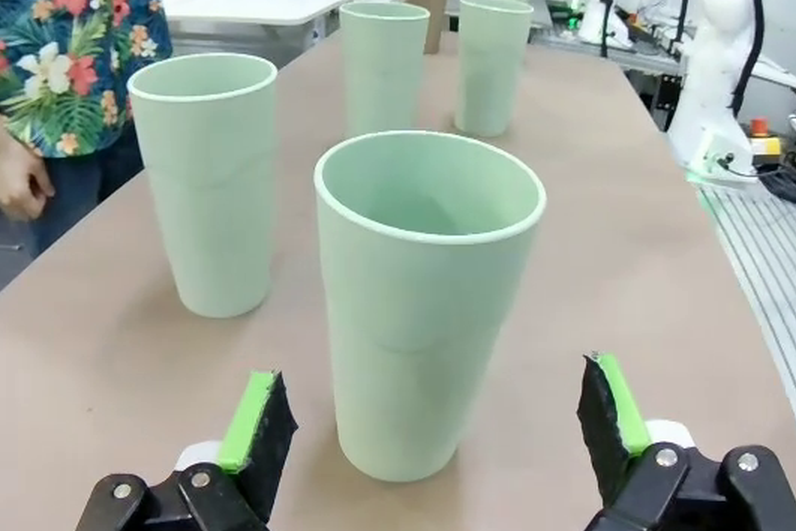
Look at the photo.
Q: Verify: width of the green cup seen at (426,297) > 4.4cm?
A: yes
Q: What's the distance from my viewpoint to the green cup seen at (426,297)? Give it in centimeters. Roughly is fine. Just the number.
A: 18
